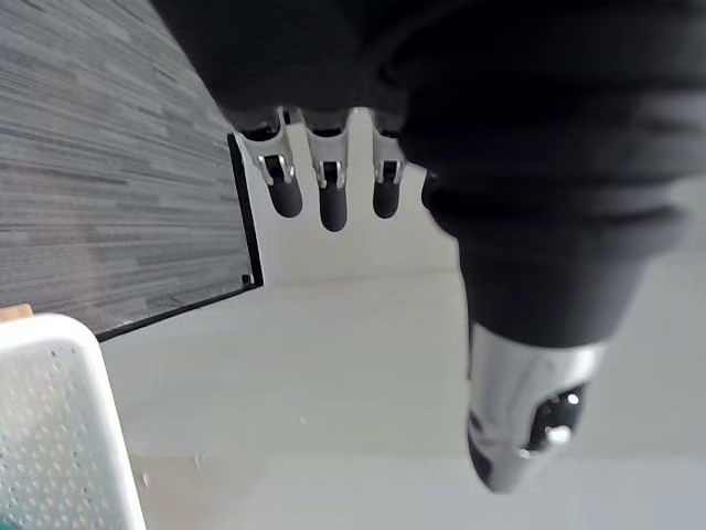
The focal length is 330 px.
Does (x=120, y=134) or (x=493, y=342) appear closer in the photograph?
(x=493, y=342)

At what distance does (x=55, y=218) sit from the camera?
2.594 ft

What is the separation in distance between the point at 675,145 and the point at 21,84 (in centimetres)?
112.7

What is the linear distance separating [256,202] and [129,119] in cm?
58.6

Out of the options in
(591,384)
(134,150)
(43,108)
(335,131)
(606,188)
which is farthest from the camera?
(134,150)

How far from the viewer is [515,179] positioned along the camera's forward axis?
0.056 meters

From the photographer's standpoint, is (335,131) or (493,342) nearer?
(493,342)

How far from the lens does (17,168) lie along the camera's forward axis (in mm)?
721

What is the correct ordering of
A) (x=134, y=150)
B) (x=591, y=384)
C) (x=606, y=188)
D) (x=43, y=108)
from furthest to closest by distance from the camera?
(x=134, y=150)
(x=43, y=108)
(x=591, y=384)
(x=606, y=188)

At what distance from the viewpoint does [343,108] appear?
0.071 metres

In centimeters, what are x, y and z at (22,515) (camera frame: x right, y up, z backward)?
(-23.9, -16.7, -22.4)

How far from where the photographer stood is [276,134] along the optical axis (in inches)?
4.76

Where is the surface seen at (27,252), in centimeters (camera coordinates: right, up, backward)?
(-75.6, 5.2, -74.0)

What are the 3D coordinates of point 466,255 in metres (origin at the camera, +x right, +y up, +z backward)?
(0.021, 0.004, -0.069)

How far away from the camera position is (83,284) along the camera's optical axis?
84.7 centimetres

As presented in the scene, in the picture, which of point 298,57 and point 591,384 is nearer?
point 298,57

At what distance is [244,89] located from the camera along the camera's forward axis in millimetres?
70

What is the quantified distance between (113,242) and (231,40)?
42.47 inches

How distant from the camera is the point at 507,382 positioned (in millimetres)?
74

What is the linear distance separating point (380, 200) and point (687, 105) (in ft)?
0.514

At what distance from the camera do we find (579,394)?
0.079 metres

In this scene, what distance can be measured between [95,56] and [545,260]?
123.1 centimetres

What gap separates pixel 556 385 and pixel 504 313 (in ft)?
0.066
